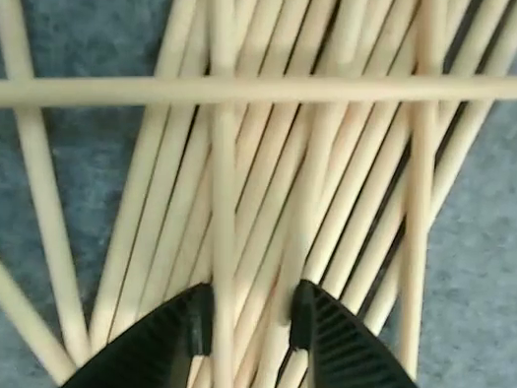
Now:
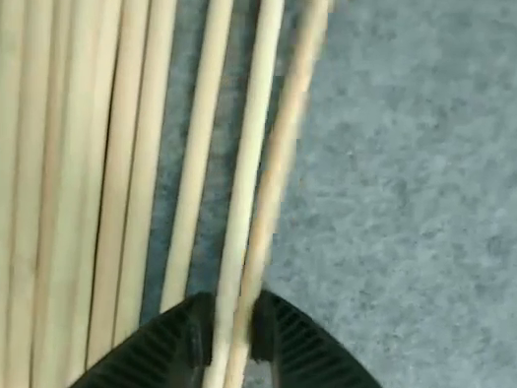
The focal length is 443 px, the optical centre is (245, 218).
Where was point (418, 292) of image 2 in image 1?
[508, 368]
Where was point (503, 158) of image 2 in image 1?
out of view
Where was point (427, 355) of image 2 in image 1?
out of view
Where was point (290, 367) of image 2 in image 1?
on the gripper
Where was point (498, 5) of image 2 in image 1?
out of view
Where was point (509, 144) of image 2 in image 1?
out of view
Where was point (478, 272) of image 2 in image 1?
out of view
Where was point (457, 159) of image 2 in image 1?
out of view
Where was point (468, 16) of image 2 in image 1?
out of view
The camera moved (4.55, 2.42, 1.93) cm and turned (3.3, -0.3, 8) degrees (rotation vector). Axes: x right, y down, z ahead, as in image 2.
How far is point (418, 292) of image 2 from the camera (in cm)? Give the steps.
In image 1: (508, 368)
Lens distortion: small
Corrected for the turn = (508, 368) rotated by (-3.3, 0.3, -8) degrees = (537, 358)
Parallax in x = 537 - 418 = 119 px
Pixels from centre = 537 - 245 = 292 px
Depth = (focal length * move right - pixels from centre * move ahead) / parallax = (443 * 4.55 - 292 * 1.93) / 119 = (2015.65 - 563.56) / 119 = 1452.09 / 119 = 12.2 cm
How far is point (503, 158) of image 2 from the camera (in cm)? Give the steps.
In image 1: out of view, so can't triangulate
Estimated depth ≈ 12.0 cm
